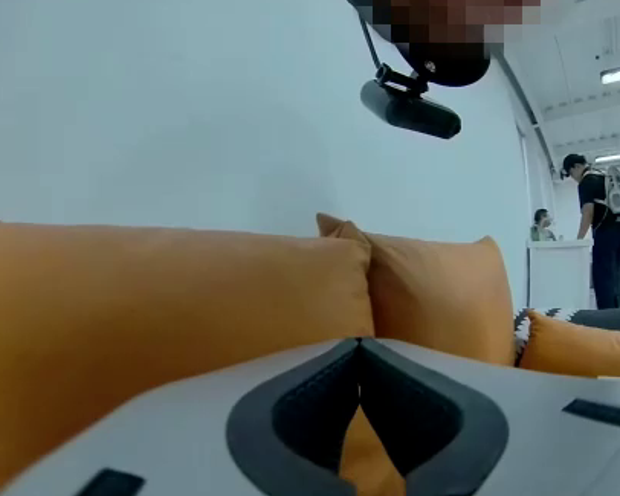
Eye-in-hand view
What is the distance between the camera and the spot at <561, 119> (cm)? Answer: Roughly 167.3 cm.
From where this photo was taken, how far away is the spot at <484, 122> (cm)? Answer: 92.2 cm.
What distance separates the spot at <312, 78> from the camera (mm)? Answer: It's roughly 405 mm from the lens.
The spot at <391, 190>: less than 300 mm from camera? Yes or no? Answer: no
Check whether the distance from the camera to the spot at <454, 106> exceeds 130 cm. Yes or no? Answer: no
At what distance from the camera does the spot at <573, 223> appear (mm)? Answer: Depth: 2573 mm.
